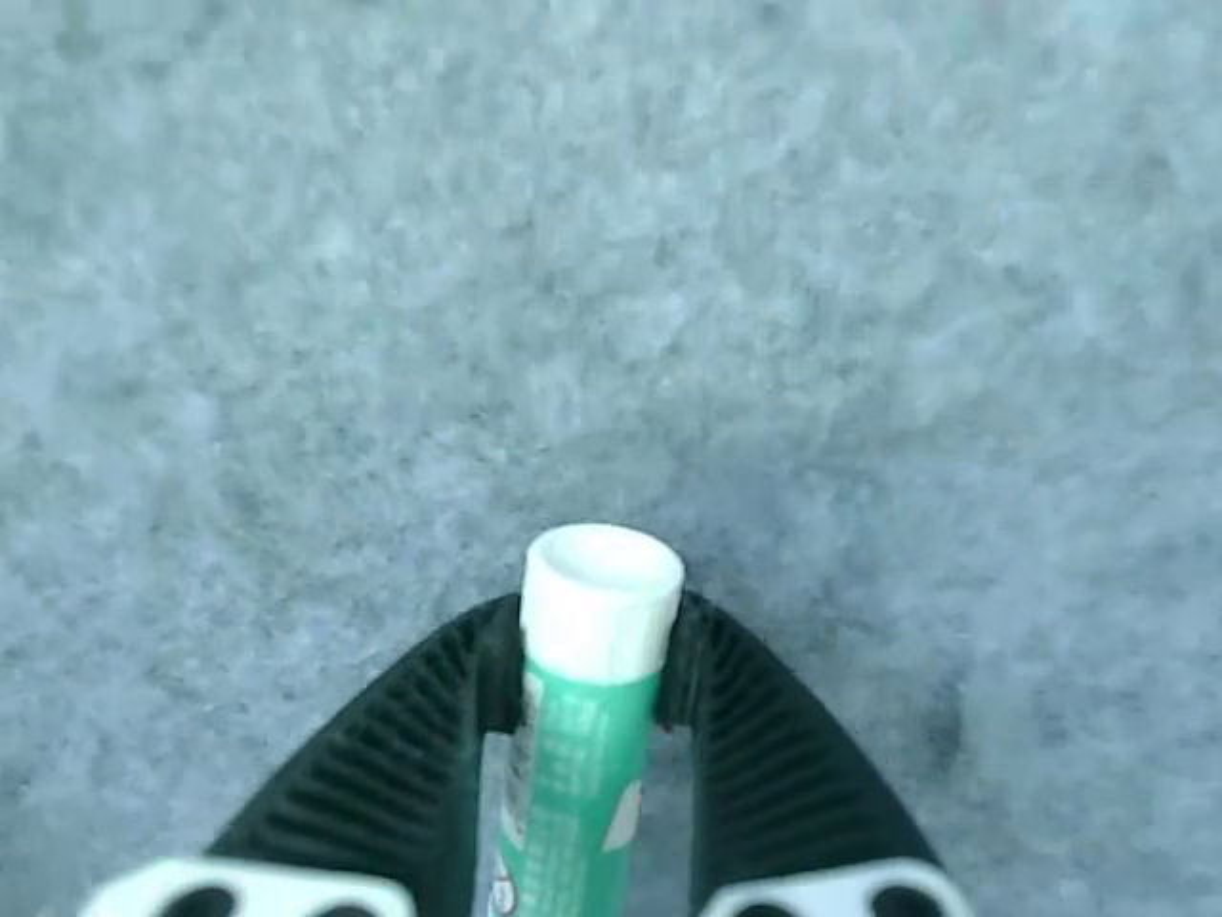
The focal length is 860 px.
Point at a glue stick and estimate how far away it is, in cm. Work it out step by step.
Location: (600, 583)
Edges: (524, 717), (649, 731)
Span in pixels = √((649 − 524)² + (731 − 717)²) = 126 px
True span ≈ 1.7 cm
Depth = focal length × true span ÷ span in pixels = 860 × 1.7 ÷ 126 = 11.6 cm
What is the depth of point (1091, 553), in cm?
14.1
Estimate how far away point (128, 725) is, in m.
0.17
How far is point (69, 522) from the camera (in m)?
0.16
